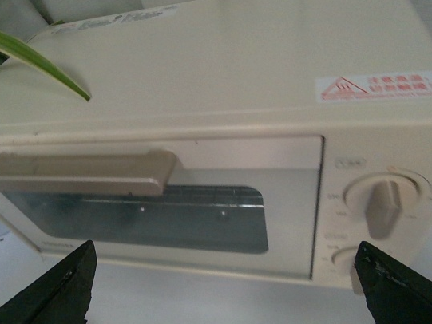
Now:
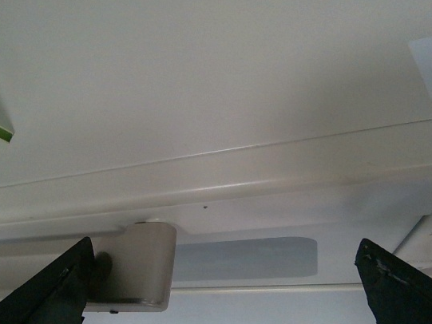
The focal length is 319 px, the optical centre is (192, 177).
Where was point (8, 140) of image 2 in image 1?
[87, 100]
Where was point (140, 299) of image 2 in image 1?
[148, 181]
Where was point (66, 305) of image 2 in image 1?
on the gripper
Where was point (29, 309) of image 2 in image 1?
on the gripper
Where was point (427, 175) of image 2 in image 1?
[307, 133]
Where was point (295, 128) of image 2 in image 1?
[250, 107]
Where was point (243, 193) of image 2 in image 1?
[216, 133]
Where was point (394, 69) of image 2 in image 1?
[305, 88]
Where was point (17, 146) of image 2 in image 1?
[94, 104]
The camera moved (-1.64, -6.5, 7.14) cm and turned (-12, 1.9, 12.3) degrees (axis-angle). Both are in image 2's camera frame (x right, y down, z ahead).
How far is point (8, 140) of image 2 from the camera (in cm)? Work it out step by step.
Same point in image 1: (87, 100)
Lens distortion: small
With the camera's turn undone = (87, 100) rotated by (12, -1.9, -12.3) degrees = (45, 52)
Shift in y = 52 - 140 = -88 px
Pixels from centre = 52 - 177 = -125 px
Depth = (focal length * move down - pixels from centre * move ahead) / shift = (319 * (-6.5) - (-125) * 7.14) / (-88) = (-2073.5 - (-892.5)) / (-88) = -1181 / (-88) = 13.4 cm
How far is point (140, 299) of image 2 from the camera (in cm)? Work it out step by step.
Same point in image 1: (148, 181)
Lens distortion: small
With the camera's turn undone = (148, 181) rotated by (12, -1.9, -12.3) degrees = (131, 124)
Shift in y = 124 - 299 = -175 px
Pixels from centre = 124 - 177 = -53 px
Depth = (focal length * move down - pixels from centre * move ahead) / shift = (319 * (-6.5) - (-53) * 7.14) / (-175) = (-2073.5 - (-378.42)) / (-175) = -1695.08 / (-175) = 9.7 cm
